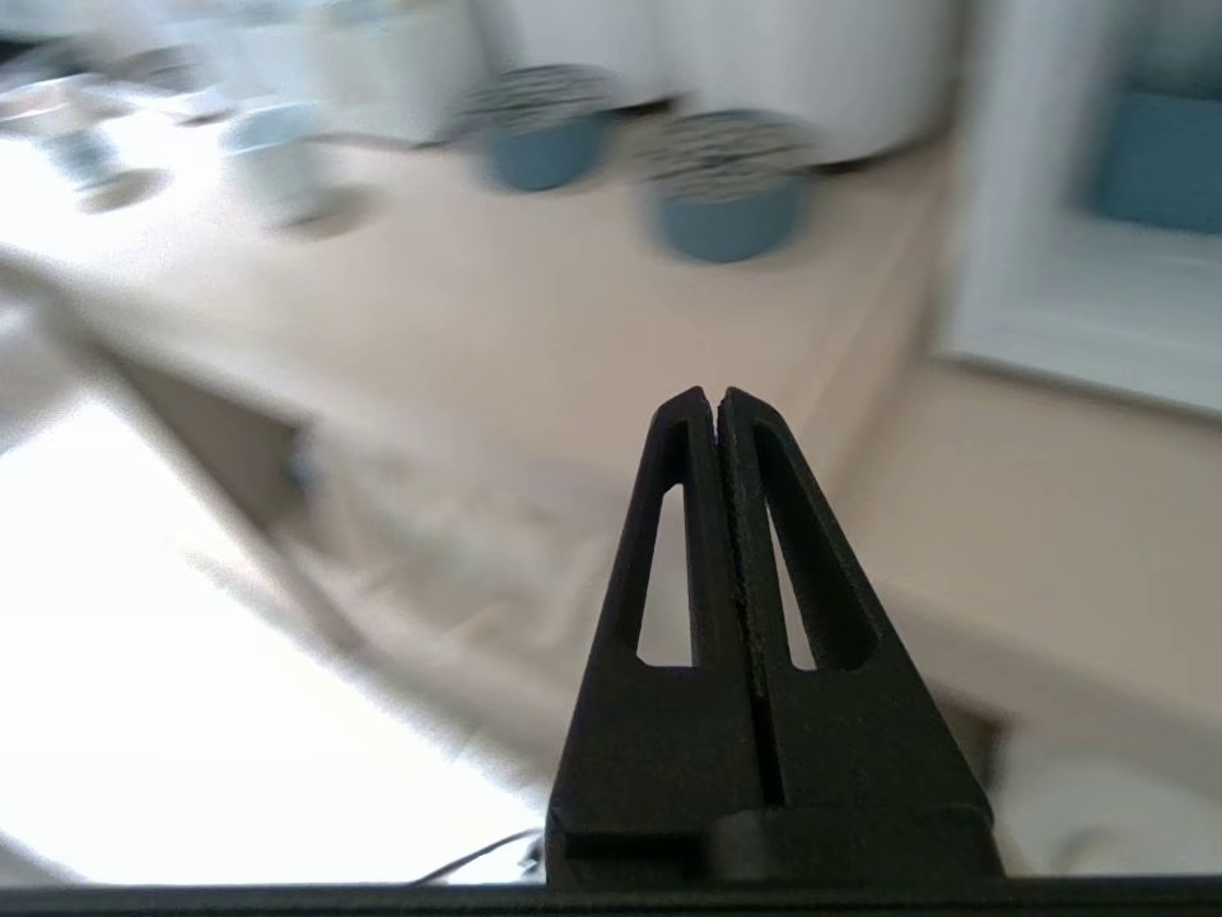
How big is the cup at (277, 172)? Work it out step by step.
Physical span ~ 9.8 cm
Opposite edges: (264, 109), (288, 225)
Span in the image = sqrt((288 - 264)**2 + (225 - 109)**2) = 118 px
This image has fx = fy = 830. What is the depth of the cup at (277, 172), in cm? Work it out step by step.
Distance = focal length * physical span / span in the image = 830 * 9.8 / 118 = 68.9 cm
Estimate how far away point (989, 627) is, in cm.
38.5
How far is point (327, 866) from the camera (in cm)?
126.3
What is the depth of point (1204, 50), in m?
0.419
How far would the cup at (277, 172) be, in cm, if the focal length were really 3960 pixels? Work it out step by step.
Distance = focal length * physical span / span in the image = 3960 * 9.8 / 118 = 328.9 cm
